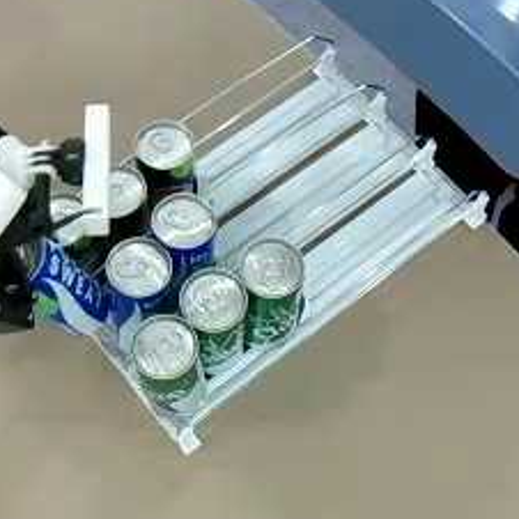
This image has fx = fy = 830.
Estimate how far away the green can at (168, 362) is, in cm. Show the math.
Actual size ~ 4.8 cm
Opposite edges: (135, 367), (199, 359)
Size in the image = sqrt((199 - 135)**2 + (367 - 359)**2) = 64 px
Depth = focal length * actual size / size in the image = 830 * 4.8 / 64 = 62.2 cm
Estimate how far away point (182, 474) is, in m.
0.73
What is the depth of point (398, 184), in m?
0.81
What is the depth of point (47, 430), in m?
0.74
